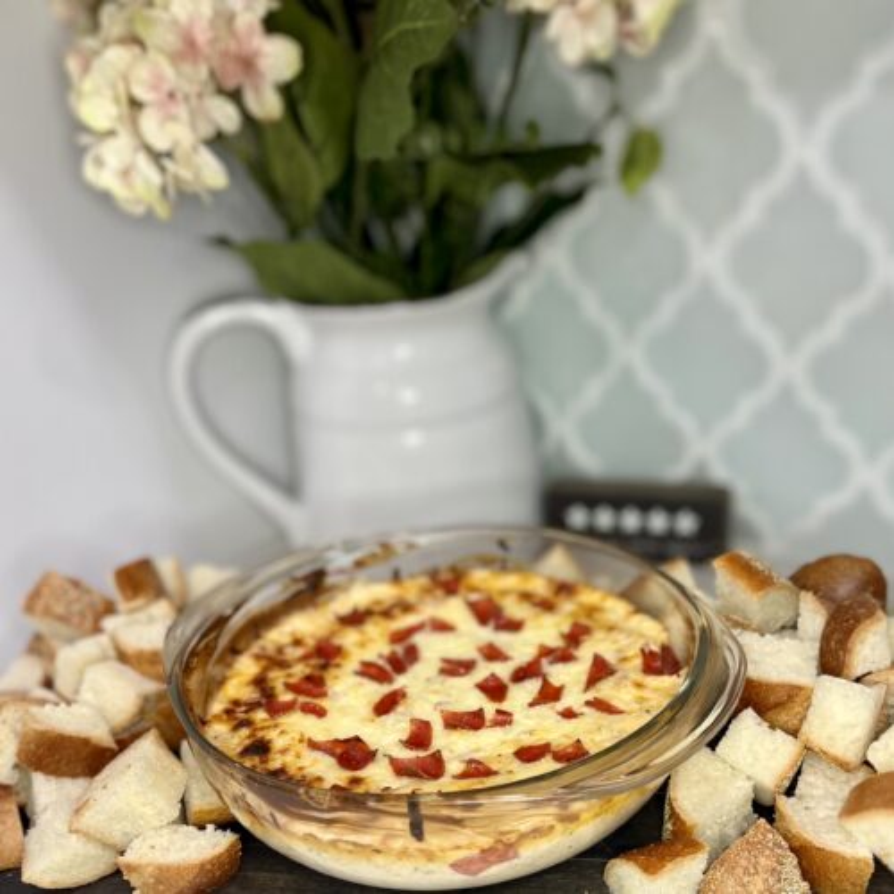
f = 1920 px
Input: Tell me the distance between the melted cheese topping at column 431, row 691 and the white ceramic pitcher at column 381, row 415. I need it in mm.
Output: 218 millimetres
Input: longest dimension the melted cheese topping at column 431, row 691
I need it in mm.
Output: 195 millimetres
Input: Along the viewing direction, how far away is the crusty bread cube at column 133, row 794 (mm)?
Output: 744 millimetres
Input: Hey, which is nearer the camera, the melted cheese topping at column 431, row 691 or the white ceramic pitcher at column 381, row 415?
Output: the melted cheese topping
